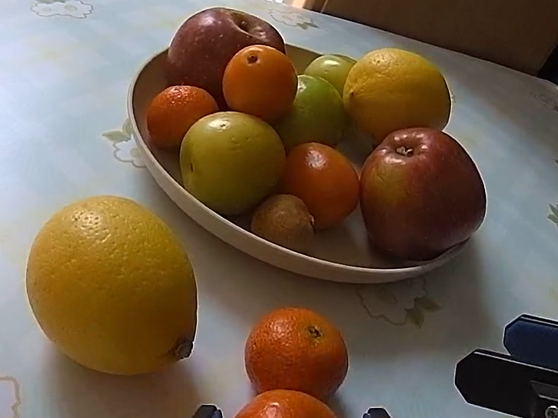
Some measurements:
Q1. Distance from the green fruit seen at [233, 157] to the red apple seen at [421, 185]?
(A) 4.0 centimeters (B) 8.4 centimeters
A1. (B)

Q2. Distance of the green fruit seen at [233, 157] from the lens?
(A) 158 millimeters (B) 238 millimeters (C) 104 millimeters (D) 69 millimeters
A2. (B)

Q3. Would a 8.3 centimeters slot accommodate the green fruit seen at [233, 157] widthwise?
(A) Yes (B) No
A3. (A)

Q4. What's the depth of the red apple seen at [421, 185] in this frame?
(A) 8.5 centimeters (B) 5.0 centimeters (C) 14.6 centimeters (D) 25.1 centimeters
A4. (D)

